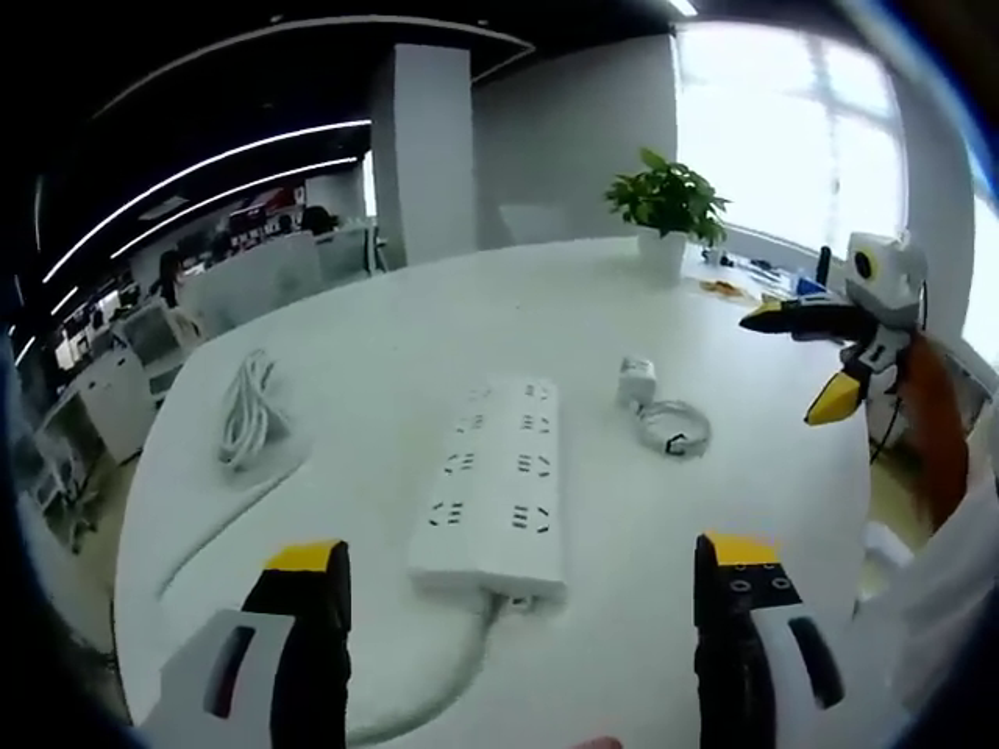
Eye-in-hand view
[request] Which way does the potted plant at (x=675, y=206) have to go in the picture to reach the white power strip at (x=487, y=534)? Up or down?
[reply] down
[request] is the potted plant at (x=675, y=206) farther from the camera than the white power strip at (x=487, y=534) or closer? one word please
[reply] farther
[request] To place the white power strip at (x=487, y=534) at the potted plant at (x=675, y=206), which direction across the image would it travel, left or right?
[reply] right
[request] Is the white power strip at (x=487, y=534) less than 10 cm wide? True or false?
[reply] true
